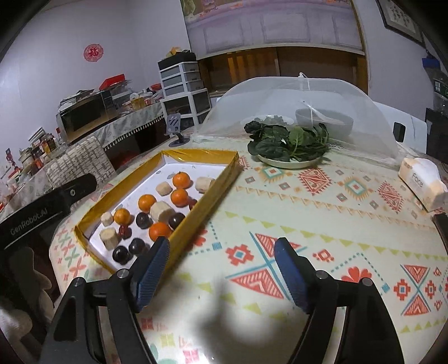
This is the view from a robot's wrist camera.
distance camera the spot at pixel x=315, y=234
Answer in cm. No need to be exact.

Depth: 21 centimeters.

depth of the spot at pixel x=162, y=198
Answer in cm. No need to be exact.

About 34 centimeters.

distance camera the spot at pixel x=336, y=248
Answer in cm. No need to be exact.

18 centimeters from the camera.

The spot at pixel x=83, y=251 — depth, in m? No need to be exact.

It's 0.25 meters away.

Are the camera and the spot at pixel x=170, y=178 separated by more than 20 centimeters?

yes

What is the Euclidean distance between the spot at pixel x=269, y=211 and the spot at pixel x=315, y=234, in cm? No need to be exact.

Roughly 8 centimeters in a straight line.

